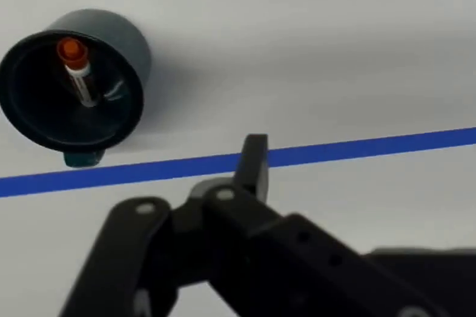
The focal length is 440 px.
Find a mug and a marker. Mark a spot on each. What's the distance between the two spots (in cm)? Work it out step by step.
Mug: pixel (120, 36), depth: about 36.6 cm
Marker: pixel (81, 75), depth: about 34.5 cm
Difference across the image: about 4.0 cm
Depth difference = 36.6 - 34.5 = 2.1 cm
Total distance = sqrt(difference across the image^2 + depth difference^2) = sqrt(4.0^2 + 2.1^2) = 4.5 cm
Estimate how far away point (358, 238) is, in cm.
58.2
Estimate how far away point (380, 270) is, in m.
0.079
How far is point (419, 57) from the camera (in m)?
0.485
